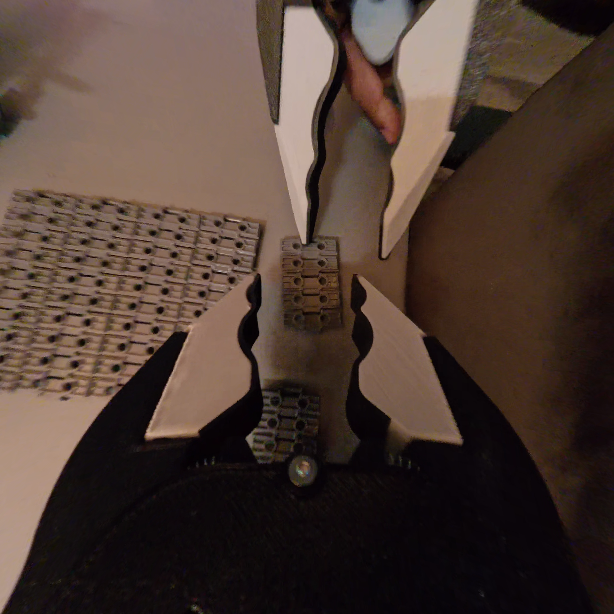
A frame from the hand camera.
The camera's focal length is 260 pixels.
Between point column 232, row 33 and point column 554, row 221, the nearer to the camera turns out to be point column 554, row 221.
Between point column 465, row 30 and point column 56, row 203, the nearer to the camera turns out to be point column 465, row 30.
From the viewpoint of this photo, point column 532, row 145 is 155 mm away.
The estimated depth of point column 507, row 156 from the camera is 165 mm.
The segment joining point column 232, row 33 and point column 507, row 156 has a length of 231 mm.
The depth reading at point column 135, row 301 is 155 mm.
